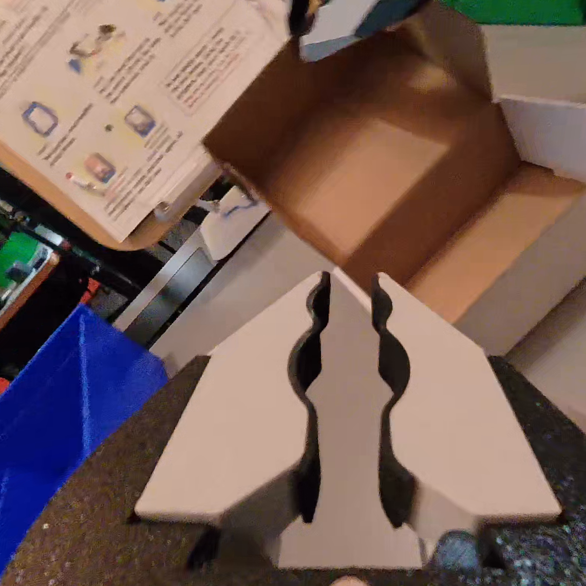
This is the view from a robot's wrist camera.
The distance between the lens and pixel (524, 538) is 5.4cm.
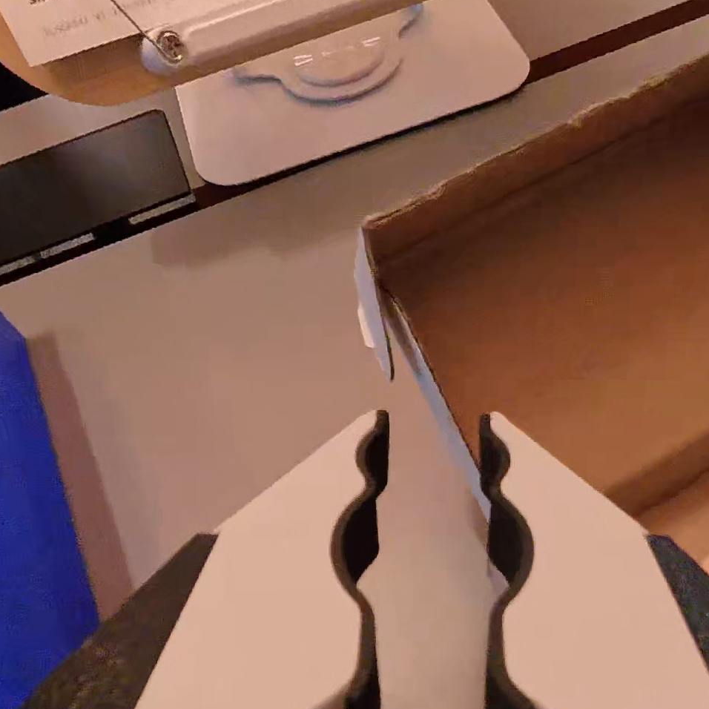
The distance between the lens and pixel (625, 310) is 19.6cm.
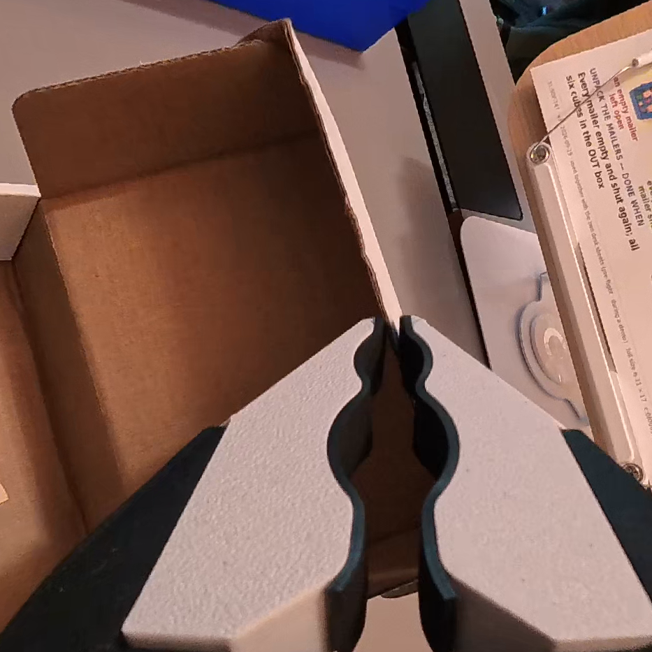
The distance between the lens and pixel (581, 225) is 32.1cm.
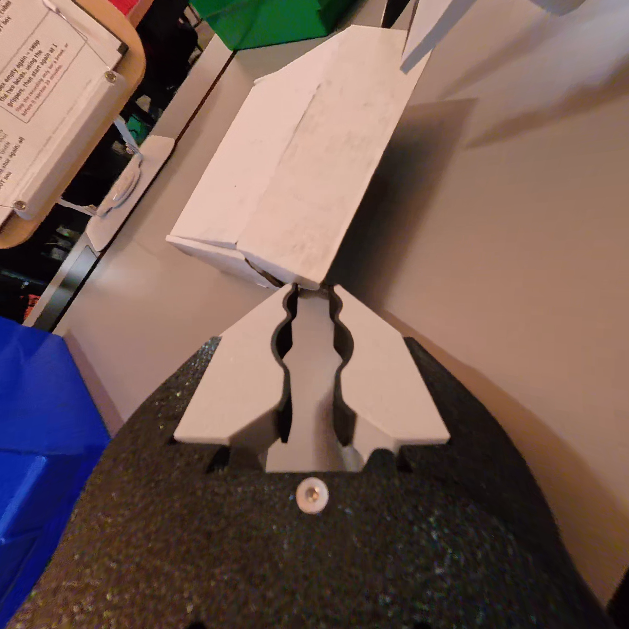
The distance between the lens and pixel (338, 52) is 14.8cm.
